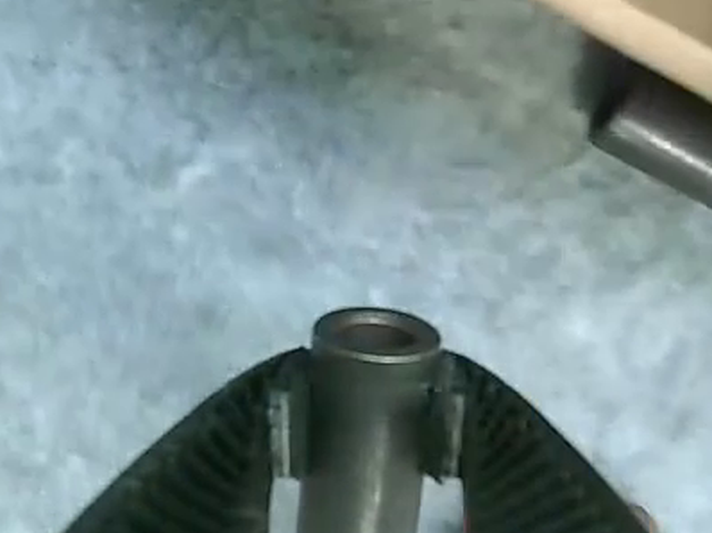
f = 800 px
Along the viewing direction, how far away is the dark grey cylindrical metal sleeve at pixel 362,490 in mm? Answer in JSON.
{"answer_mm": 114}

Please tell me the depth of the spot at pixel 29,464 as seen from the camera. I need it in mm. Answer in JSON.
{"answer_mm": 192}

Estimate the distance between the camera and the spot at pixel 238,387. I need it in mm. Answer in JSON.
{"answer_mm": 113}

